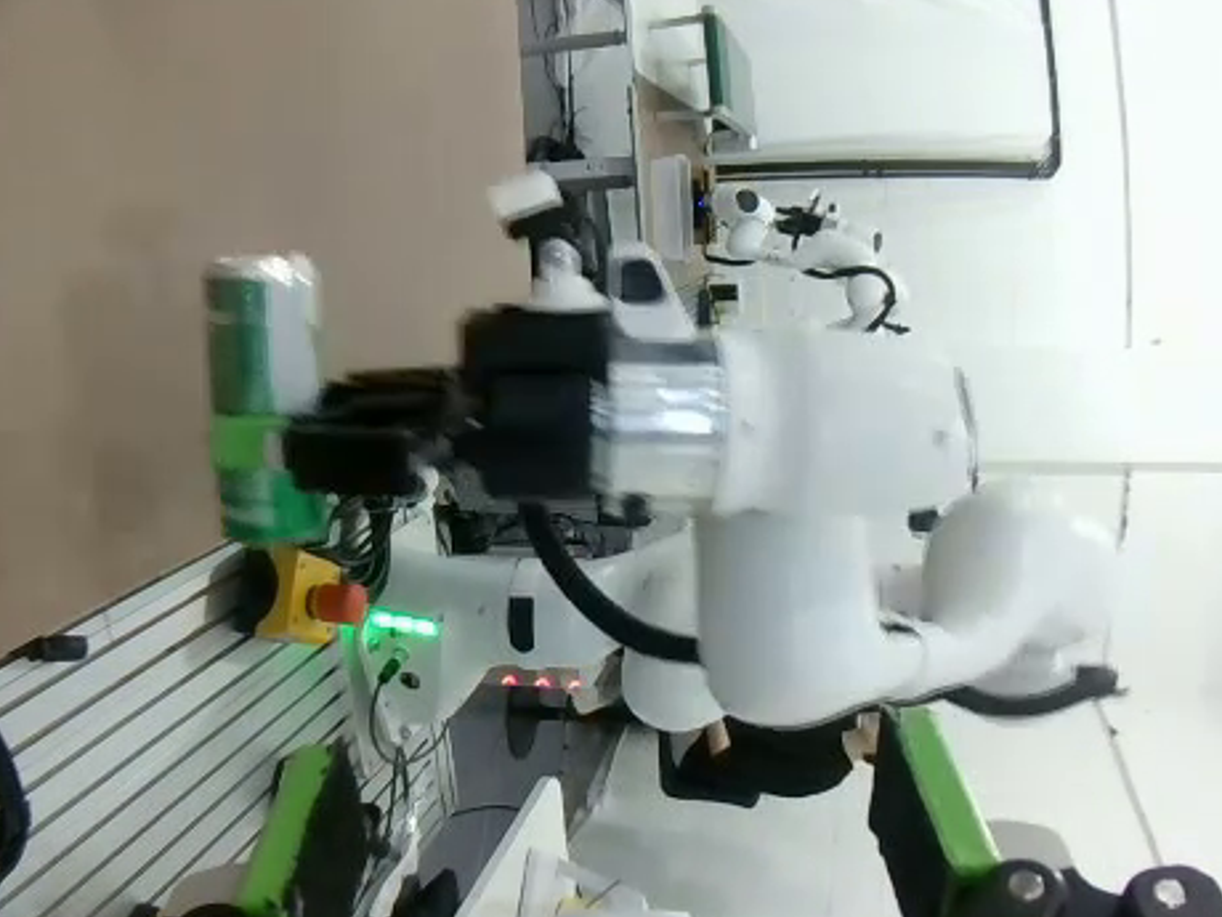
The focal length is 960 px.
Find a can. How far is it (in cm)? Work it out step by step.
Pixel: (259, 394)
Edge pixels: (257, 256), (274, 542)
Size in the image = sqrt((274 - 257)^2 + (542 - 256)^2) = 287 px
Actual size ≈ 12.6 cm
Depth = focal length * actual size / size in the image = 960 * 12.6 / 287 = 42.1 cm
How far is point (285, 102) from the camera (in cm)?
61.3
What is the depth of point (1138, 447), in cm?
390.8
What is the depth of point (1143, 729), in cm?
391.7
